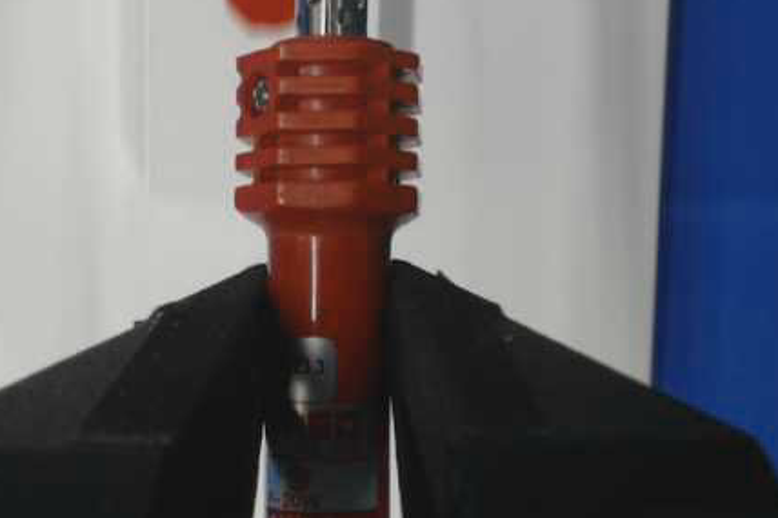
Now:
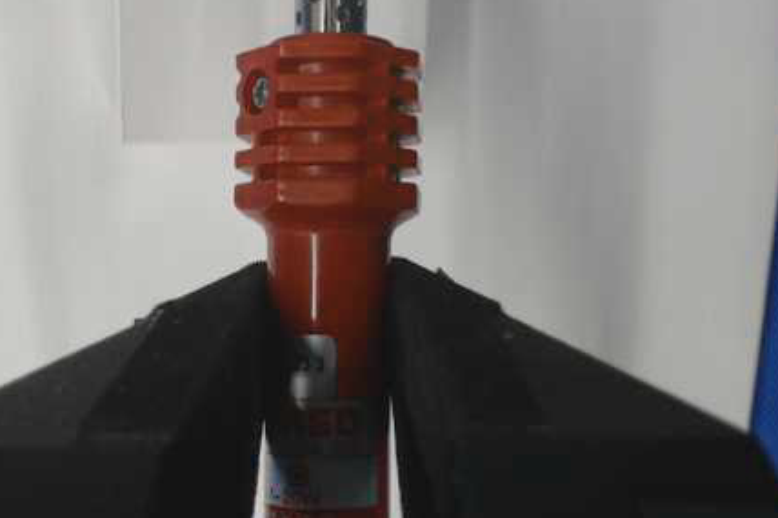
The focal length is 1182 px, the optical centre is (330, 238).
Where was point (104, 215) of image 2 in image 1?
[131, 256]
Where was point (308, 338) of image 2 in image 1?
moved
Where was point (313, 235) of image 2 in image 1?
moved
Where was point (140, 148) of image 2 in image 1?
[160, 203]
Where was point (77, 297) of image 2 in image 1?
[107, 323]
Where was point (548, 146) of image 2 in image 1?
[480, 203]
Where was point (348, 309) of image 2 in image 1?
moved
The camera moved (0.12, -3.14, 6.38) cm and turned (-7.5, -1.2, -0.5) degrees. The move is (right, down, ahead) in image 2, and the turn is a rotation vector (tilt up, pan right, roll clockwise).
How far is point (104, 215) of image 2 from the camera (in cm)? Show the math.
Match in image 1: (131, 256)
Lens distortion: small
Corrected for the turn = (131, 256) rotated by (7.5, 1.2, 0.5) degrees = (156, 99)
Shift in y = 99 - 215 = -116 px
Pixels from centre = 99 - 238 = -139 px
Depth = (focal length · move down - pixels from centre · move ahead) / shift = (1182 · (-3.14) - (-139) · 6.38) / (-116) = (-3711.48 - (-886.82)) / (-116) = -2824.66 / (-116) = 24.4 cm
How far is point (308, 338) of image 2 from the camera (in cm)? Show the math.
Match in image 1: it moved, so can't triangulate
Depth ≈ 14.6 cm
